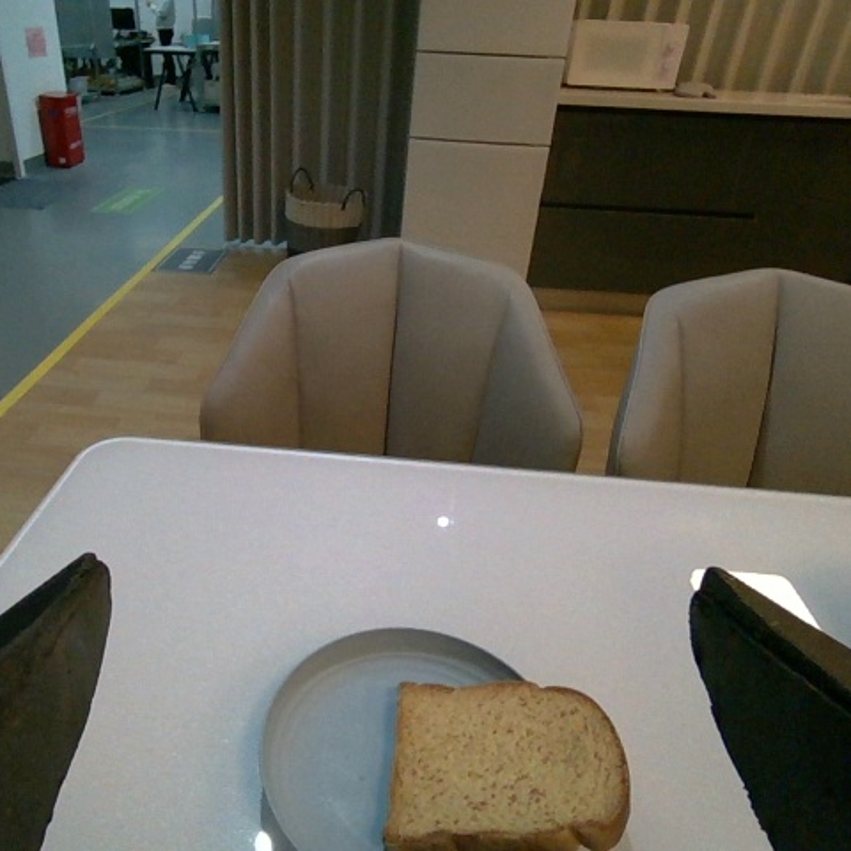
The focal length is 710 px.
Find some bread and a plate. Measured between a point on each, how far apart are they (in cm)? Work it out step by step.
Bread: at (500, 763), depth ≈ 42.9 cm
Plate: at (330, 718), depth ≈ 49.2 cm
Offset across the image ≈ 10.4 cm
Depth offset = 49.2 − 42.9 = 6.3 cm
Total distance = √(offset across the image² + depth offset²) = √(10.4² + 6.3²) = 12.2 cm
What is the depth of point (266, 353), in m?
0.90
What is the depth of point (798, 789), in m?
0.08
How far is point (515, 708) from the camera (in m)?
0.46
